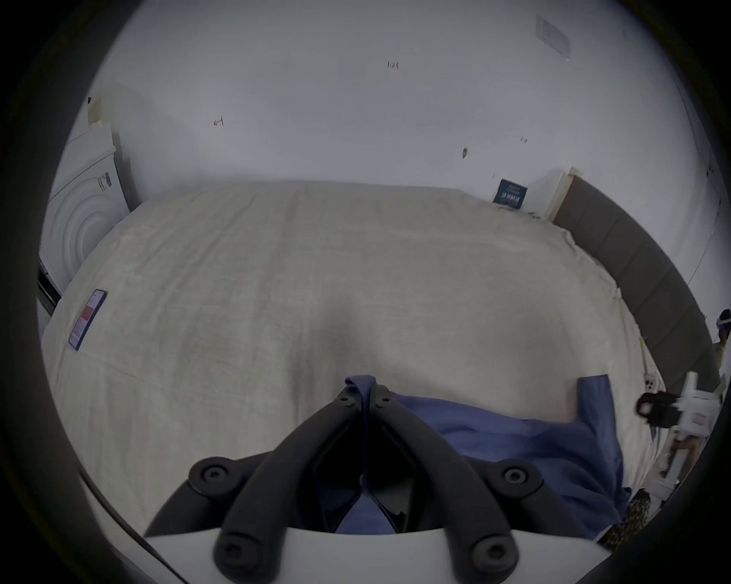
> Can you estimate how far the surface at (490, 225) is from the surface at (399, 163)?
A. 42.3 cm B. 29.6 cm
A
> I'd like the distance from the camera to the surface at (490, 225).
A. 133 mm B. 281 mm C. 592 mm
C
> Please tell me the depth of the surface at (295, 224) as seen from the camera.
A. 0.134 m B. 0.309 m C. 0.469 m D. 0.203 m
C
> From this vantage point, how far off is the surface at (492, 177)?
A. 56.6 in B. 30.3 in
B
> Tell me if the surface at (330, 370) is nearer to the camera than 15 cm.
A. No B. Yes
A
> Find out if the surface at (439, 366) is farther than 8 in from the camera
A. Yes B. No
A
